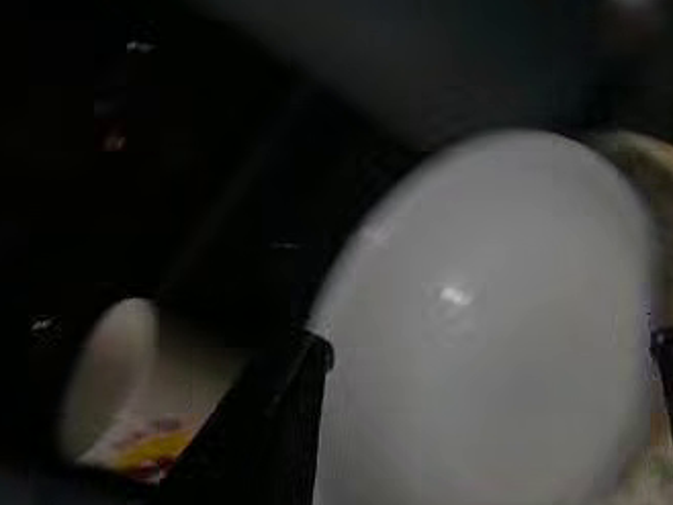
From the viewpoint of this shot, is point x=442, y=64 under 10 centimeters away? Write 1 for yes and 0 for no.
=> 0
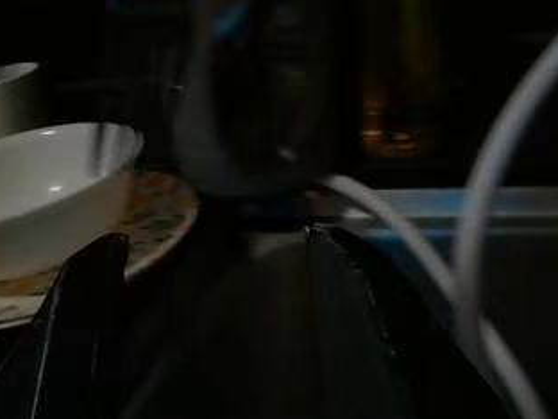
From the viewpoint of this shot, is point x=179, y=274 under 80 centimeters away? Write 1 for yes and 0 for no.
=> 1
